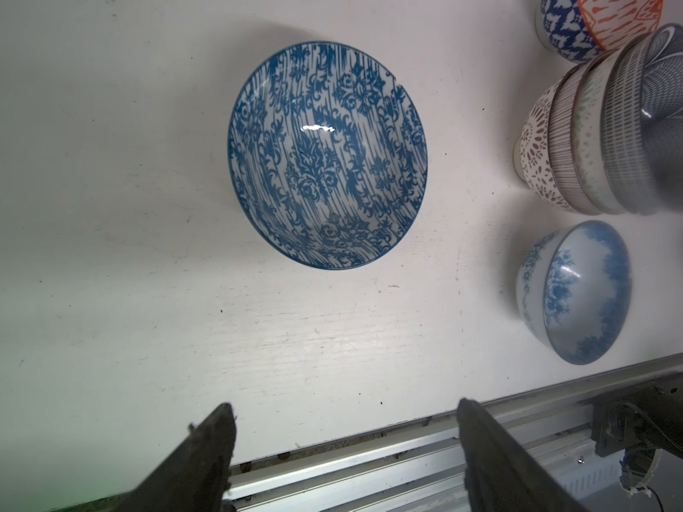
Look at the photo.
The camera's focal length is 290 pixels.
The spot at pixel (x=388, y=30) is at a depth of 22.3 centimeters.
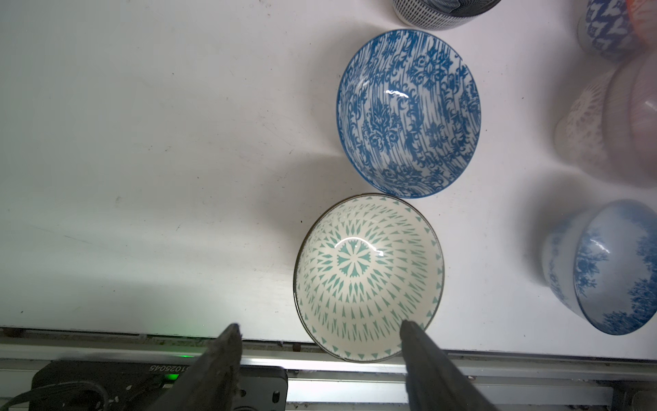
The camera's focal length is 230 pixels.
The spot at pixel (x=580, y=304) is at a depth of 20.4 centimeters.
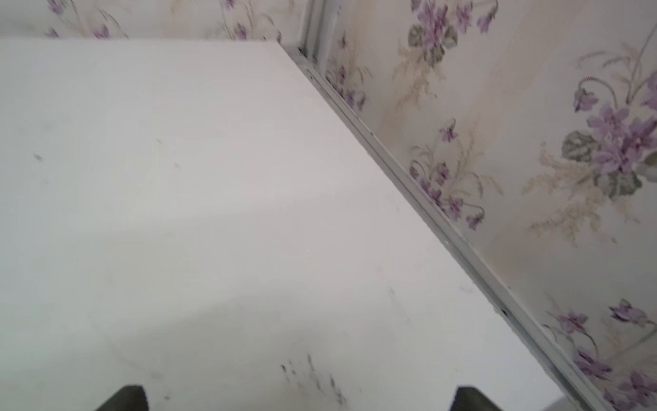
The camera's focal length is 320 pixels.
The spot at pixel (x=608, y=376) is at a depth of 28.8 centimeters.
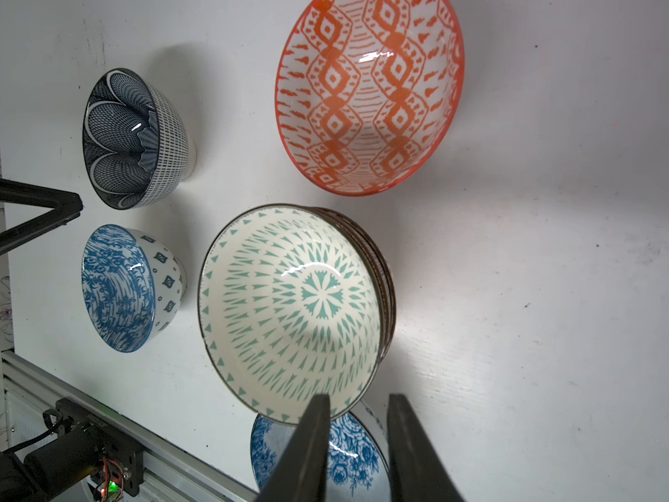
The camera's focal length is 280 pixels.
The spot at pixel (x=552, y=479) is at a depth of 18.4 centimeters.
